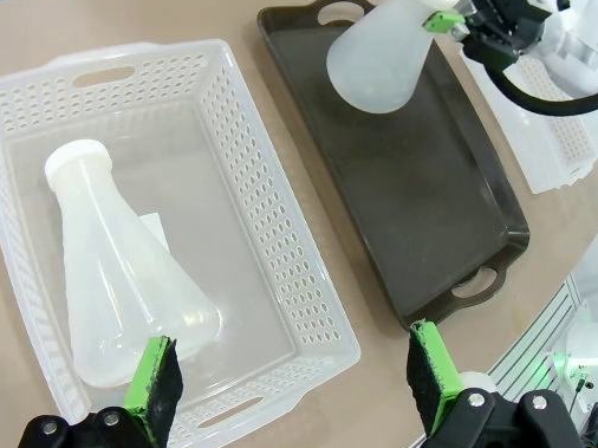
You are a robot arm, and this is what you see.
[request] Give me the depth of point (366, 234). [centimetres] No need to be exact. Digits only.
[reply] 44
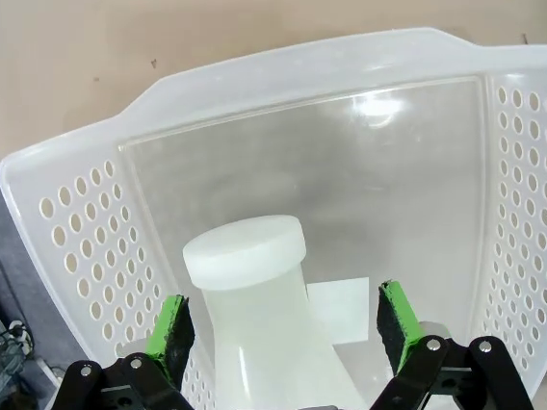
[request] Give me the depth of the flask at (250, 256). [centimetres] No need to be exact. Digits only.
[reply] 13
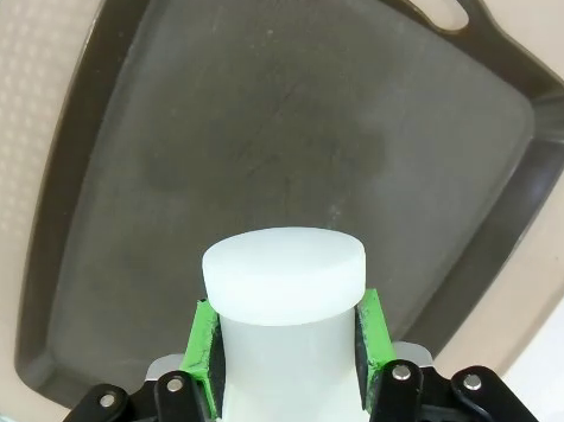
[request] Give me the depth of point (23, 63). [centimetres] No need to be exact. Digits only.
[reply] 23
